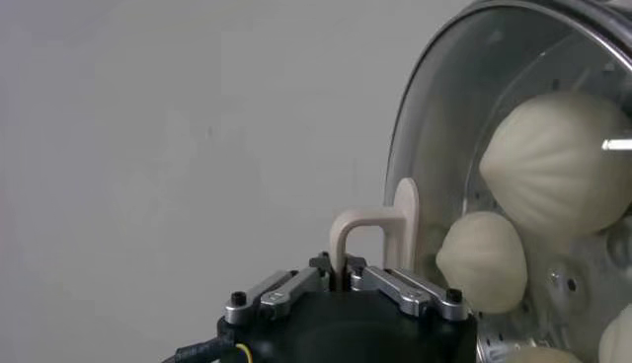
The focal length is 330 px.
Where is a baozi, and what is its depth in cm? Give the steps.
Pixel: (481, 263)
Edge pixels: (449, 285), (520, 242)
Span in pixels = sqrt((520 - 449)^2 + (285 - 242)^2) = 83 px
Actual span ≈ 5.9 cm
Depth = focal length * actual span / span in pixels = 330 * 5.9 / 83 = 23.5 cm
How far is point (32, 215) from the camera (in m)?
0.503
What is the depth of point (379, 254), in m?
0.502
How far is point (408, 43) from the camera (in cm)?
46.4
